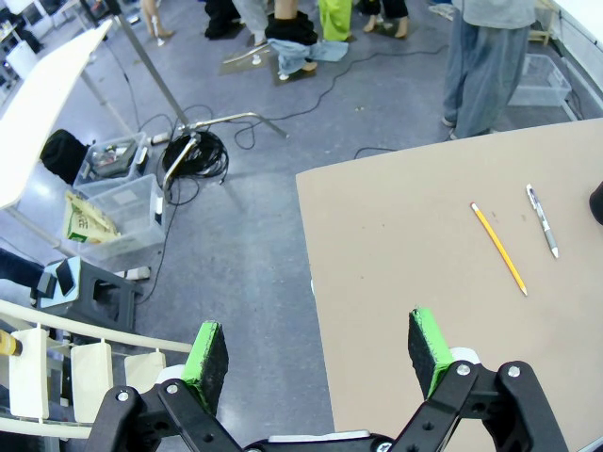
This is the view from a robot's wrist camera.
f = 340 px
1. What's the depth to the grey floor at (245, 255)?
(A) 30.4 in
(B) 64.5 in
(B) 64.5 in
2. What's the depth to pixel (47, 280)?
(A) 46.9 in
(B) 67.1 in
(A) 46.9 in
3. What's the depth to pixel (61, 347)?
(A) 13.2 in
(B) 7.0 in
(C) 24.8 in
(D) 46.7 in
(D) 46.7 in
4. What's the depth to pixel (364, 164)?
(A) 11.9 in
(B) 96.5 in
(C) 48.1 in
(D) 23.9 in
(D) 23.9 in
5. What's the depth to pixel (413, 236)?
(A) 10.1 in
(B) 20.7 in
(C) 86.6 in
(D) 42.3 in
(B) 20.7 in
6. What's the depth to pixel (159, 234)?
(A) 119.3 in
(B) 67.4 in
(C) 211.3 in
(B) 67.4 in
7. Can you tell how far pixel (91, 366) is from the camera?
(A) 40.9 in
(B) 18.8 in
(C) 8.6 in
(A) 40.9 in
